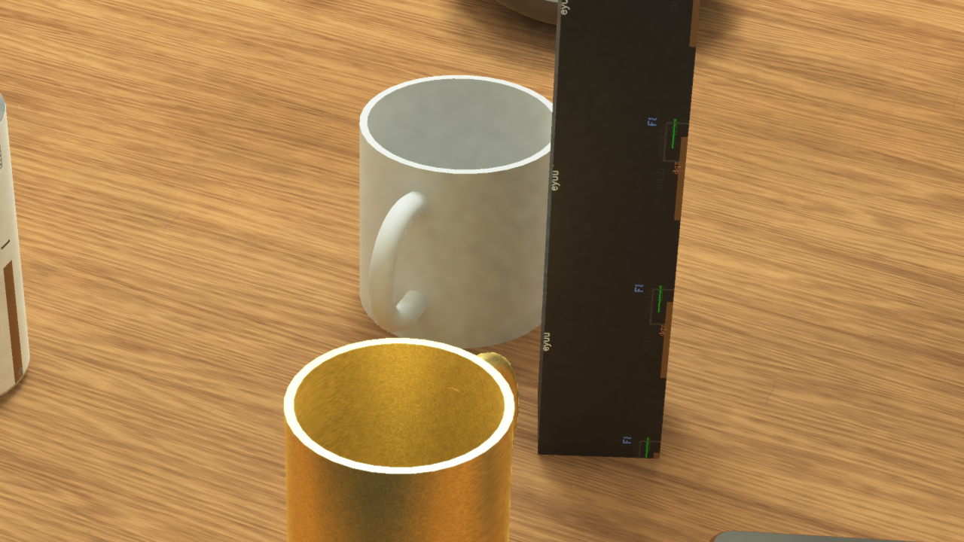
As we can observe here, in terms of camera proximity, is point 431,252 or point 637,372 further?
point 431,252

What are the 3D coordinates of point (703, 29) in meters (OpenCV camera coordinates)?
(0.115, -0.126, 1.171)

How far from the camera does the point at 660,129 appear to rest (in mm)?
780

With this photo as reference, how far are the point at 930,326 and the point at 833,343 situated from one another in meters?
0.04

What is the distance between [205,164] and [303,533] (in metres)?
0.35

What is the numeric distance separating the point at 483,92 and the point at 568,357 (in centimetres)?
15.6

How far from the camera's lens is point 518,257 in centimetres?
90.3

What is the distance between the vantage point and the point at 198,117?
107.6 centimetres

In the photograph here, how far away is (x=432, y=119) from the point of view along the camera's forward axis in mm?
948

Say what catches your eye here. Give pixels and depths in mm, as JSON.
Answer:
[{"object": "mug", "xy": [454, 218], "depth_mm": 884}]

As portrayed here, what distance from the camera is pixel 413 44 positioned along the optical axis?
1148 millimetres

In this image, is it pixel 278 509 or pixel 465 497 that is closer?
pixel 465 497

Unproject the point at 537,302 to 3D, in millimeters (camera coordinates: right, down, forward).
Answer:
(23, 13, 925)

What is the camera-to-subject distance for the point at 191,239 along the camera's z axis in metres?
0.98

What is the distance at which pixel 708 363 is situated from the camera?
0.91 meters

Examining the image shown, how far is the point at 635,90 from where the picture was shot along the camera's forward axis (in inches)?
30.41

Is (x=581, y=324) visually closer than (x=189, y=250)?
Yes

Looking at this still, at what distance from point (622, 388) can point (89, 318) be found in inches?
9.20
